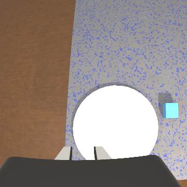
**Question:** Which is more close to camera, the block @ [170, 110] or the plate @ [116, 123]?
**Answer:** block

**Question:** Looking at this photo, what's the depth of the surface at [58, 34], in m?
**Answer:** 1.553

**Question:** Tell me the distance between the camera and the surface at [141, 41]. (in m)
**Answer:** 0.470

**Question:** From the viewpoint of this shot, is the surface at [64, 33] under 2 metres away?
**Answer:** Yes

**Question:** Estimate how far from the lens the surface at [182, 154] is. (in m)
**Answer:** 0.373

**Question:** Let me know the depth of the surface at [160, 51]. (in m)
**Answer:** 0.447

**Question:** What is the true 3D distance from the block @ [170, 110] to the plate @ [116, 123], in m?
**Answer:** 0.166

